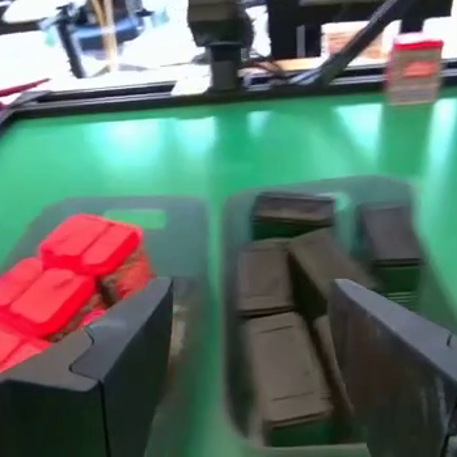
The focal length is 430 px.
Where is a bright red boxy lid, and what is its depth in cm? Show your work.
Pixel: (54, 299)
Edges: (21, 332), (77, 275)
Size in pixels = sqrt((77 - 21)^2 + (332 - 275)^2) = 80 px
Actual size: about 4.6 cm
Distance = focal length * actual size / size in pixels = 430 * 4.6 / 80 = 24.7 cm
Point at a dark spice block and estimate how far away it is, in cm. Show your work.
Pixel: (263, 292)
Edges: (237, 280), (288, 275)
Size in pixels = sqrt((288 - 237)^2 + (280 - 275)^2) = 51 px
Actual size: about 2.9 cm
Distance = focal length * actual size / size in pixels = 430 * 2.9 / 51 = 24.5 cm
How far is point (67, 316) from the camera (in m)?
0.249
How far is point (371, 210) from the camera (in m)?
0.270
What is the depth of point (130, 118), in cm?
65.9
